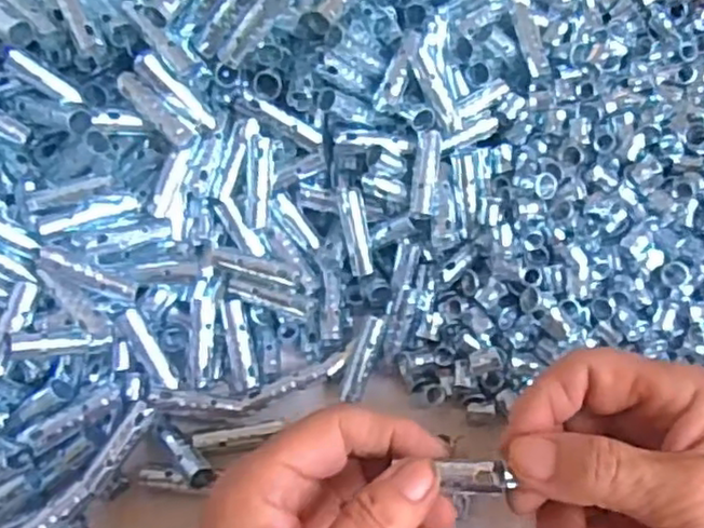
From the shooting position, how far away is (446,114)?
31.7 centimetres

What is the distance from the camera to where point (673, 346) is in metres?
0.310

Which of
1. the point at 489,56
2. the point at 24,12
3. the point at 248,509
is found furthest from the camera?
the point at 489,56

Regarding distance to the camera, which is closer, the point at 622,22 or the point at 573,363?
the point at 573,363

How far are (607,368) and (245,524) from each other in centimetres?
12.9

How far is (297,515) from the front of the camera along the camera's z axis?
24.1cm

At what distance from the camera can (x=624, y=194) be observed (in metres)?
0.309

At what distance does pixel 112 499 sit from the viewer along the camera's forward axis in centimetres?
31.1

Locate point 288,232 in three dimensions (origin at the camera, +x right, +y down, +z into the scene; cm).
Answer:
(-2.7, -1.4, 33.1)

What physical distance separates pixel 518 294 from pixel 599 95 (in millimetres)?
102

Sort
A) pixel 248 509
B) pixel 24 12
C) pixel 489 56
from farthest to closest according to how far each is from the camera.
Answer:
1. pixel 489 56
2. pixel 24 12
3. pixel 248 509

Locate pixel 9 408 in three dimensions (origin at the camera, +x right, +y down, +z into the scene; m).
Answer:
(-0.139, 0.060, 0.315)

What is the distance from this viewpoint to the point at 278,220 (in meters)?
0.330

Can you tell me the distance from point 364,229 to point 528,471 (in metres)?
0.138

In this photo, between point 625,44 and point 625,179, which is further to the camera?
point 625,44

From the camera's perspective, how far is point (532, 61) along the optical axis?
13.23 inches

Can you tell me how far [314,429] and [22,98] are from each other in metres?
0.188

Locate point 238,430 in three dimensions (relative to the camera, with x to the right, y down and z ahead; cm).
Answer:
(-4.8, 7.2, 31.8)

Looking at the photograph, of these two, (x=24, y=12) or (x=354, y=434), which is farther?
(x=24, y=12)

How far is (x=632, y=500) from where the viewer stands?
0.209 metres

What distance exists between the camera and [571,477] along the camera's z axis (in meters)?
0.217

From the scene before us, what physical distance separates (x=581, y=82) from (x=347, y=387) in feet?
0.580

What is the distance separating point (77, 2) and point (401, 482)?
0.224 metres
